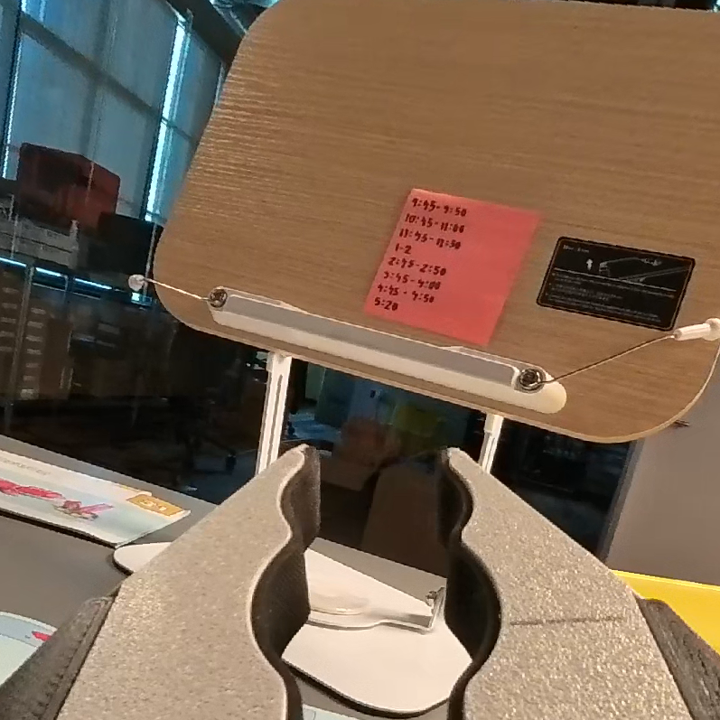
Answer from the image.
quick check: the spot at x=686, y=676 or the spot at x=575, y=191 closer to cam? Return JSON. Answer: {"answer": "spot at x=686, y=676"}
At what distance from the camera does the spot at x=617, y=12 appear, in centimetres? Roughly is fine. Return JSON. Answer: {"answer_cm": 45}
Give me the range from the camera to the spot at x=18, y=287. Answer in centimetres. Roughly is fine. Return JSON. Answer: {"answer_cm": 384}
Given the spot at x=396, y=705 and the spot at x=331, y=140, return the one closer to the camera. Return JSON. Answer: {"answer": "spot at x=396, y=705"}
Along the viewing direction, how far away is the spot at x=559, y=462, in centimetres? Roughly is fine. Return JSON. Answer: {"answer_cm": 442}
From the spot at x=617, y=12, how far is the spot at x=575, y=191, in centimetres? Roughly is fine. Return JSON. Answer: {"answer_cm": 11}
